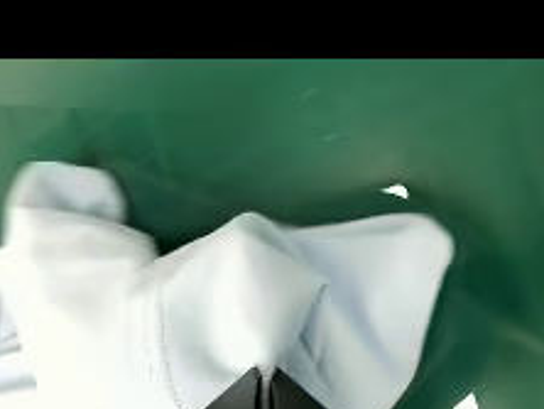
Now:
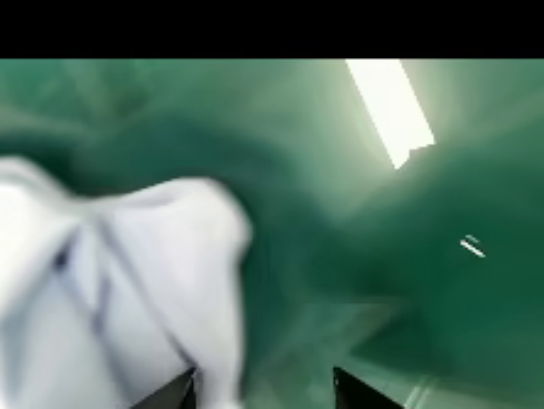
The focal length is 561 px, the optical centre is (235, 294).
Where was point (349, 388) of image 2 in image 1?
on the gripper
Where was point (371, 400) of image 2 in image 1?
on the gripper
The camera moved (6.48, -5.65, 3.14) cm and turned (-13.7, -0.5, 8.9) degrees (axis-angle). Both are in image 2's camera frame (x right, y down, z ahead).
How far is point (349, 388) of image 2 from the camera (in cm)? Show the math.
Match in image 1: it moves with the camera, so can't triangulate
Depth by eye: about 17.5 cm
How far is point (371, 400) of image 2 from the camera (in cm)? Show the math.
Match in image 1: it moves with the camera, so can't triangulate
Depth by eye: about 16.3 cm
